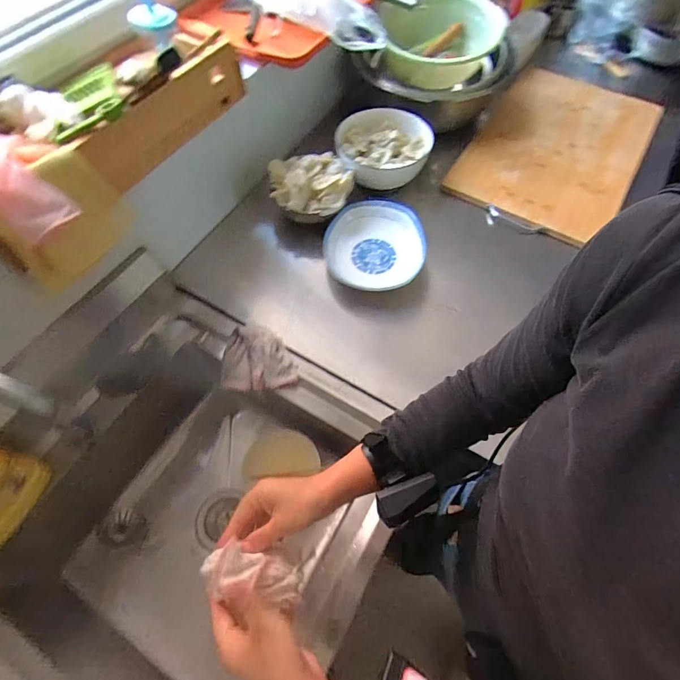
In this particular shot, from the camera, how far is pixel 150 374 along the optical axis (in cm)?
73.4

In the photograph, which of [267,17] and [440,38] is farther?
[440,38]

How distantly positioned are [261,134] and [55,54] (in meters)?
0.435

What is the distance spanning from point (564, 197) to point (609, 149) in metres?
0.244

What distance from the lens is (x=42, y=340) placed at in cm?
63.5

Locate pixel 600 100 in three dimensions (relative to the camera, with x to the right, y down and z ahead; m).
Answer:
(0.740, -0.679, 1.099)

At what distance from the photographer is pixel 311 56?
0.771m

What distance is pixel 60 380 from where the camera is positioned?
66.8cm

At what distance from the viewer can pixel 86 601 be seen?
2.205 feet

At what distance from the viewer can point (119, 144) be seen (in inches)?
21.49

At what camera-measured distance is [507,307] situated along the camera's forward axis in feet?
2.496

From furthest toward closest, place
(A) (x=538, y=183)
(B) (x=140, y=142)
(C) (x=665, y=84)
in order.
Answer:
(C) (x=665, y=84)
(A) (x=538, y=183)
(B) (x=140, y=142)

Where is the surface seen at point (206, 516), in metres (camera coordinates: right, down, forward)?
(-0.264, 0.349, 0.764)

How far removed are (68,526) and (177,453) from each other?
0.212 m

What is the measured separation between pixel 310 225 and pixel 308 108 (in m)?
0.337

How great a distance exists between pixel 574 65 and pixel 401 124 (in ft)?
2.432

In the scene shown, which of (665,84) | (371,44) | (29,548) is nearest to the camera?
(29,548)

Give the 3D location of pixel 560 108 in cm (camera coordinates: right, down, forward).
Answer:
(61.3, -64.5, 107.7)

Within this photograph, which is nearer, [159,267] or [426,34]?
[159,267]

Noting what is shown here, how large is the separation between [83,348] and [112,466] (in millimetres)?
249

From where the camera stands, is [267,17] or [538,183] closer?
[267,17]

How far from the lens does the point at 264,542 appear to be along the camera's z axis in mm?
393

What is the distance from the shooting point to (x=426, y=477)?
0.416 m
